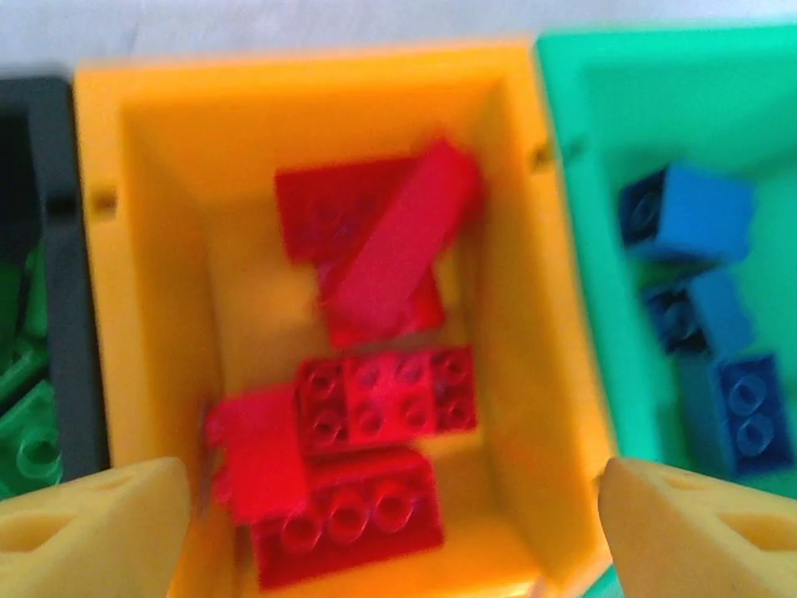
Input: If a marble started at the black bin at pixel (56, 249) and rolled straight toward the left edge of the photo, would it cross the photo's centre line?
[A] yes [B] no
Output: [B] no
Input: Which side of the black bin at pixel (56, 249) would you tap to send it toward the middle of the picture, right or left?
[A] right [B] left
Output: [B] left
Input: To hide the part of the green bin at pixel (584, 150), which half of the photo should you cover, the left or right?
[A] right [B] left
Output: [A] right
